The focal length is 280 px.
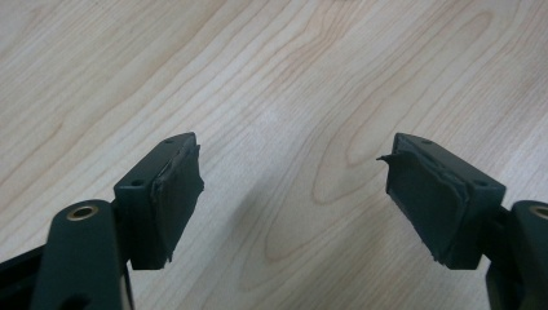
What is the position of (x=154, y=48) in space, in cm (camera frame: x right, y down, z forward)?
(-6.8, -6.1, 16.0)

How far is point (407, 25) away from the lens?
139 millimetres

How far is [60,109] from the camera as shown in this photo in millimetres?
155

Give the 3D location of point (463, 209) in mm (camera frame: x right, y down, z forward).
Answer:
(46, 13, 68)

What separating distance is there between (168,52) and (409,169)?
0.14 meters

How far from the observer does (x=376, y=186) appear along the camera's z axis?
0.12 m

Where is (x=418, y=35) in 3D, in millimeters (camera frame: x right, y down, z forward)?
(70, -59, 136)

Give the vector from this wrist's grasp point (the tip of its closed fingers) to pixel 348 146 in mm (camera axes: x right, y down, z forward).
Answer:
(22, -6, 11)

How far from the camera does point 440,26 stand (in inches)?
5.35

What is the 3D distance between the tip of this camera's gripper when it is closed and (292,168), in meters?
0.01

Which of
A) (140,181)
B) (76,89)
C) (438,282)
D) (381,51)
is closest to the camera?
(140,181)

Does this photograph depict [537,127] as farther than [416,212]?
Yes

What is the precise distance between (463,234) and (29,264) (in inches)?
3.98

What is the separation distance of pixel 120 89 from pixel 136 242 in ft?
0.36

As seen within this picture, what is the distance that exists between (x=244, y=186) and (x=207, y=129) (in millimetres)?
35

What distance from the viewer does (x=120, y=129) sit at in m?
0.14

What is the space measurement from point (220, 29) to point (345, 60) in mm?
72

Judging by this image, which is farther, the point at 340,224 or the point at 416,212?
the point at 340,224

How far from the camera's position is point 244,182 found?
0.407ft

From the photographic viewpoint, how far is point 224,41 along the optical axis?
0.15 m

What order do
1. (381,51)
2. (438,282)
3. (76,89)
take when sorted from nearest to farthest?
(438,282) → (381,51) → (76,89)

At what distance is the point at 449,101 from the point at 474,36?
0.04 m

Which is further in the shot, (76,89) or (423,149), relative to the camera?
(76,89)

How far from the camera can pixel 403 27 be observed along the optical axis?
0.14m

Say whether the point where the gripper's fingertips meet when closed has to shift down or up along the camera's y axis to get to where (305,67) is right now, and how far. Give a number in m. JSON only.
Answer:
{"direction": "up", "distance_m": 0.046}

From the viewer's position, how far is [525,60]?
124 mm

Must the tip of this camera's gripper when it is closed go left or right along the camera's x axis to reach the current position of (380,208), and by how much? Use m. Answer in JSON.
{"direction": "right", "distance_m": 0.033}
